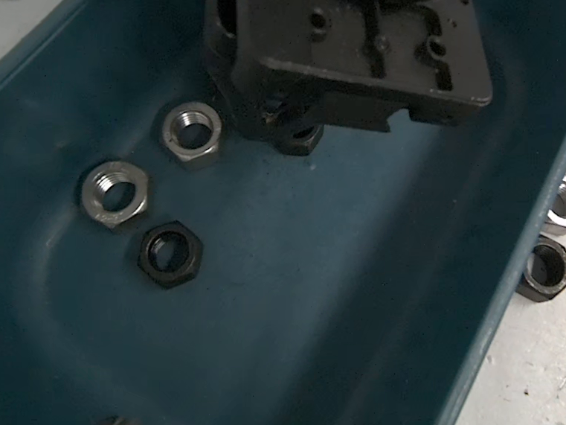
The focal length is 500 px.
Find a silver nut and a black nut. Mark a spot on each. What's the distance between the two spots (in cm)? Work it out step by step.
Silver nut: at (102, 189), depth ≈ 19.4 cm
Black nut: at (171, 248), depth ≈ 19.3 cm
Difference across the image ≈ 3.4 cm
Depth difference = 19.4 − 19.3 = 0.1 cm
Straight-line distance = √(difference across the image² + depth difference²) = √(3.4² + 0.1²) = 3.4 cm
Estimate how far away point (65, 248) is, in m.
0.187
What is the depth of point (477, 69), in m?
0.128
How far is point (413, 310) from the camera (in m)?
0.201
